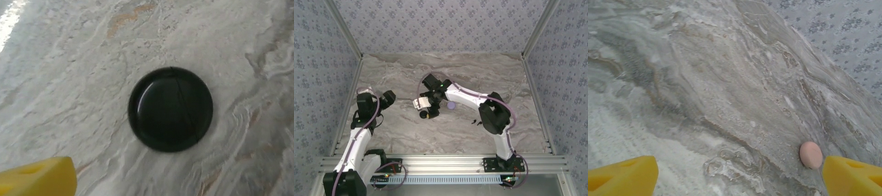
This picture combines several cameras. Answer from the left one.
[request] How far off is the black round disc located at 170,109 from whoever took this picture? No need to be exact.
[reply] 15 cm
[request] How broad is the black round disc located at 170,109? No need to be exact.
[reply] 5 cm
